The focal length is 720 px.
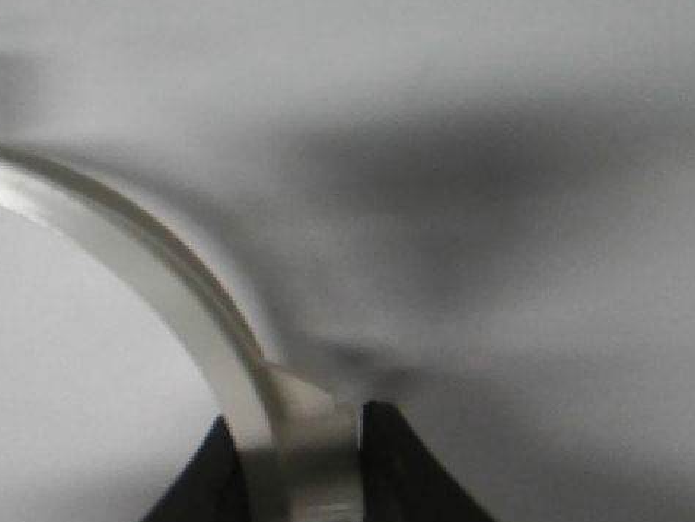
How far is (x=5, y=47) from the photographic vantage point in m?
0.133

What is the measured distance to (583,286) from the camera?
0.140 m

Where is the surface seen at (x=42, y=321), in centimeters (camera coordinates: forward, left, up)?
(13.8, 6.0, -1.2)

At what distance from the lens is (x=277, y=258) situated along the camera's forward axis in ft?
0.451

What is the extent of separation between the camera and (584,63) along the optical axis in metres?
0.137

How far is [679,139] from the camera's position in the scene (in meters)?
0.138

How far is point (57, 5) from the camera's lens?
134 mm

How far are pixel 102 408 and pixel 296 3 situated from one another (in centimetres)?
8.7

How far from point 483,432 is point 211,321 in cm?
6.6

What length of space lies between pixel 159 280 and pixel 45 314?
0.170 feet

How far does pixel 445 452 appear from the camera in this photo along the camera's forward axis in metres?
0.141

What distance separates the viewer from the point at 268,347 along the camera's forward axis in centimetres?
13.8

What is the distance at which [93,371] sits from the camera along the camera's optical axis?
139 millimetres

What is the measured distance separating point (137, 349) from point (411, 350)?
53 millimetres

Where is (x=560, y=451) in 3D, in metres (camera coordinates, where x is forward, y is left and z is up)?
(0.141, -0.041, -0.037)

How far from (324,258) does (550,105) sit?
51mm

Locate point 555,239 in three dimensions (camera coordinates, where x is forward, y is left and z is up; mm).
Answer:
(139, -39, 4)

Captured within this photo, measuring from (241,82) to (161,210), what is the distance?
1.13 inches
